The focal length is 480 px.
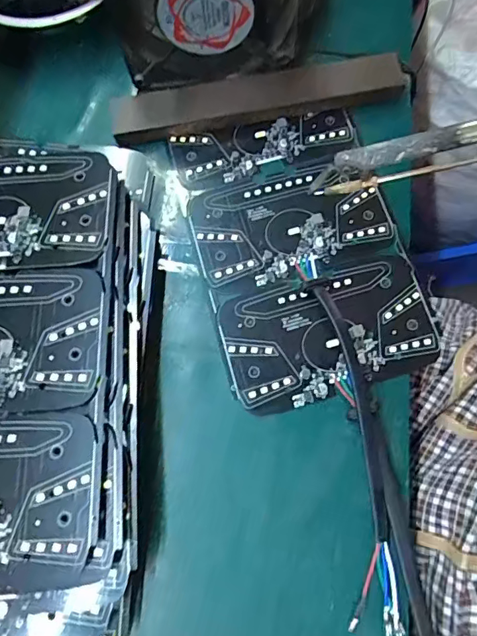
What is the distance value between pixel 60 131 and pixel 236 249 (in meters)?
0.165

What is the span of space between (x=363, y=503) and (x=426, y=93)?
64.0 cm

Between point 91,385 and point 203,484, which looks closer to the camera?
point 91,385

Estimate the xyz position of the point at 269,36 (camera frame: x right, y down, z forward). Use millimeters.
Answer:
(24, -214, 349)

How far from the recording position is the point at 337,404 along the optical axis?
291 millimetres

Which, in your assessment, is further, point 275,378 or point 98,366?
point 275,378

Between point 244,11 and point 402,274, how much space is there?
7.68 inches

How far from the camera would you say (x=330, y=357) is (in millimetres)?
299

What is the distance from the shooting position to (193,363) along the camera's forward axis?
30.1 centimetres

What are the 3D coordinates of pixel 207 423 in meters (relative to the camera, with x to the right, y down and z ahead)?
(-0.019, 0.063, 0.294)

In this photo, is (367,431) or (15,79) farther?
(15,79)

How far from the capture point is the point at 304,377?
0.296 meters

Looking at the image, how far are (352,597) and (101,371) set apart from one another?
181 millimetres

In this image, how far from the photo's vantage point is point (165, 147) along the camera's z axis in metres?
0.341

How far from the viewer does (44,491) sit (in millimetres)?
246

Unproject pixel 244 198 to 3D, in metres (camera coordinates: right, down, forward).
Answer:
(0.004, -0.083, 0.327)

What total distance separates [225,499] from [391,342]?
5.38 inches

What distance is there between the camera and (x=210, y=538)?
0.279m

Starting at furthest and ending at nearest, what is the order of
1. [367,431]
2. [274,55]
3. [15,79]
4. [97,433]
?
[15,79]
[274,55]
[367,431]
[97,433]

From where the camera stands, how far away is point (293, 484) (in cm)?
28.4

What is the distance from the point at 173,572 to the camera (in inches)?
10.85

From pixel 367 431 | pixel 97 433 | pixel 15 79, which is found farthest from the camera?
pixel 15 79

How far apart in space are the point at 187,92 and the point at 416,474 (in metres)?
0.323
